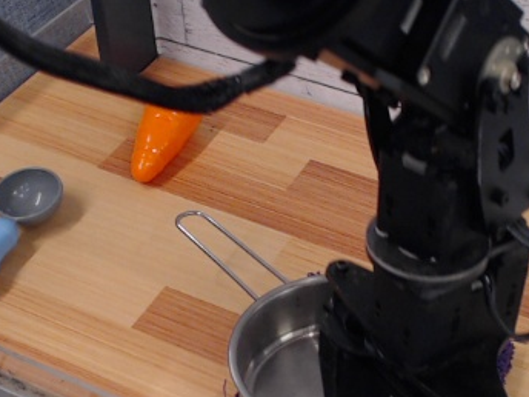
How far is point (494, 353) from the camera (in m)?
0.32
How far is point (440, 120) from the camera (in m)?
0.29
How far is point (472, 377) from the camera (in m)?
0.31
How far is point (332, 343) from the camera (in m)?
0.35
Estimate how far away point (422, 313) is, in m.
0.29
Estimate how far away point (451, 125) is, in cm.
28.6
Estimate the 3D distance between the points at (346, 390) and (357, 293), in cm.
4.3
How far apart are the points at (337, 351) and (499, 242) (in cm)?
8.1
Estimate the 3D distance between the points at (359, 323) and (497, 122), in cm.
10.9
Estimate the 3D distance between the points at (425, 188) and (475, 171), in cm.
1.9
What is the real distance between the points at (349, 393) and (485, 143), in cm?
14.5
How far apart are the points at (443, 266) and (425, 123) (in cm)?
4.4
